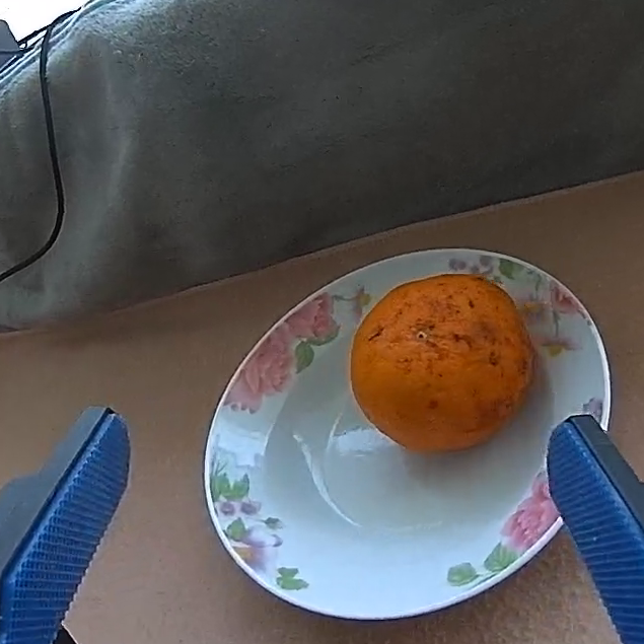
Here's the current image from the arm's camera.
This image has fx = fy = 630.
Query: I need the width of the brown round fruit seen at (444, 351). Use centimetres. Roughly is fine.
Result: 7 cm
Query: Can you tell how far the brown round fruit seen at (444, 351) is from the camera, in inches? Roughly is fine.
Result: 9 in
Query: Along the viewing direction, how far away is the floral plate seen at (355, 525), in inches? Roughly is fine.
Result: 10 in
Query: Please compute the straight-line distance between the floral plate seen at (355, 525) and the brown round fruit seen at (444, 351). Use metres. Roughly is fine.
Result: 0.09 m
